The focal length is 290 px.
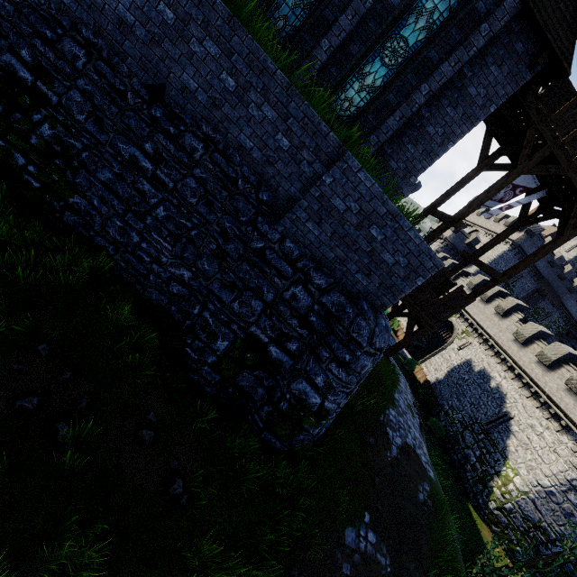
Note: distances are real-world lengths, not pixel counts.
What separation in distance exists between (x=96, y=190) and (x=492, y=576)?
21099 millimetres

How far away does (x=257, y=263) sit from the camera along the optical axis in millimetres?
6805

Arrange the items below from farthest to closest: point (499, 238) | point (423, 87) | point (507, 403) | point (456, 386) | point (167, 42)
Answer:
point (456, 386), point (507, 403), point (499, 238), point (423, 87), point (167, 42)

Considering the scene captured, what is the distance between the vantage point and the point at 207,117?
235 inches

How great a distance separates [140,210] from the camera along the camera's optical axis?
6445 millimetres

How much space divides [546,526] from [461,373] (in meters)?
12.0

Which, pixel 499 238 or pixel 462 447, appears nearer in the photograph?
pixel 499 238

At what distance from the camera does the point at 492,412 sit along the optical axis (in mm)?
23312

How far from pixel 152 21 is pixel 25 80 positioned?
9.32 ft

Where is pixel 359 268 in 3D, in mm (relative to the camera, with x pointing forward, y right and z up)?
(6926, 1699, 487)

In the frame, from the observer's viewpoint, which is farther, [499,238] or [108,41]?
[499,238]

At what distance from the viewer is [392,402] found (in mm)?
12047

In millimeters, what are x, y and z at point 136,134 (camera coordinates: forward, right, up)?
(6031, -3176, 3214)

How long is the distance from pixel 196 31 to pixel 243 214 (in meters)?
3.40

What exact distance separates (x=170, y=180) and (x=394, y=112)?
7347 mm

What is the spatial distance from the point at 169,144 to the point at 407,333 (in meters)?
13.6

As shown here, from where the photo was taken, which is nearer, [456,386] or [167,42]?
[167,42]

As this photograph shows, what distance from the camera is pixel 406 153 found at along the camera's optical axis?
9.95 metres

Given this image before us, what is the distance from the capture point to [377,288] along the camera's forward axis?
7.10 metres

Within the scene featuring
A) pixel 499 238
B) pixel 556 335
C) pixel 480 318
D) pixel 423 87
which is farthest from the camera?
pixel 556 335

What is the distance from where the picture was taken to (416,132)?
31.7ft

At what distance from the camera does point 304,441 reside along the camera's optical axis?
7.79m

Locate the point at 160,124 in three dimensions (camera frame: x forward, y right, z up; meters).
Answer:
(5.98, -2.65, 3.39)
